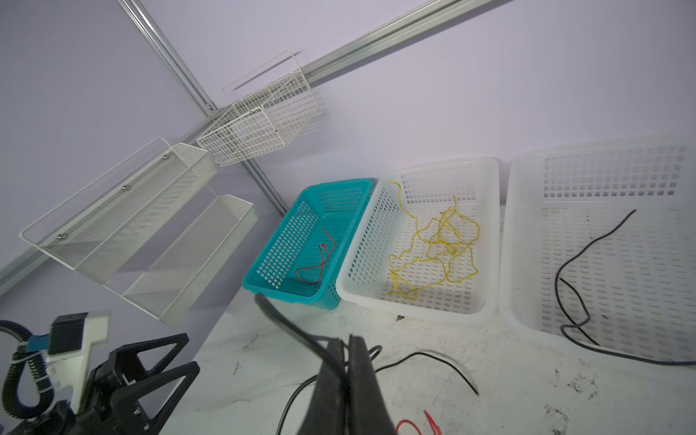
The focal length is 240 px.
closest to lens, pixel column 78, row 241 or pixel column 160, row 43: Pixel column 78, row 241.
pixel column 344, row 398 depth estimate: 7.1 centimeters.
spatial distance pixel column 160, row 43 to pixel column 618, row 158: 101.3 centimeters.
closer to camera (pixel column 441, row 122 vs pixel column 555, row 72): Pixel column 555, row 72.
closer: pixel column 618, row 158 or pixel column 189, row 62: Pixel column 618, row 158.
